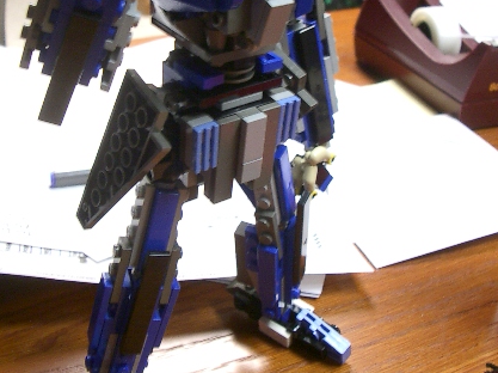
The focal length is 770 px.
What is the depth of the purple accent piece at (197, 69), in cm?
24.9
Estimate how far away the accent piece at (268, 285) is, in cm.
31.2
